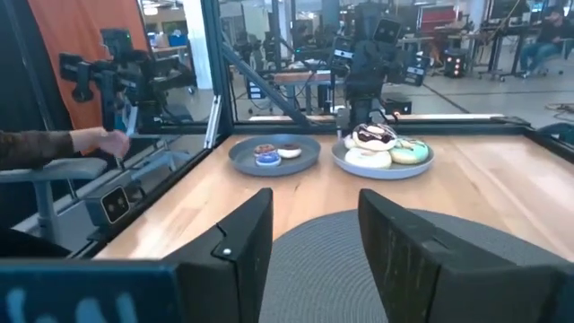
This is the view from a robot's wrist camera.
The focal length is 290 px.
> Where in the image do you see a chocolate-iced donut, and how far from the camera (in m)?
(372, 135), 0.533 m
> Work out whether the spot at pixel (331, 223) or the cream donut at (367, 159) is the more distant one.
the cream donut at (367, 159)
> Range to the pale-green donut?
0.532 m
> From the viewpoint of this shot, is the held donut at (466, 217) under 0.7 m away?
not found
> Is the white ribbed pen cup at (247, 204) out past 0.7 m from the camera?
not in this picture
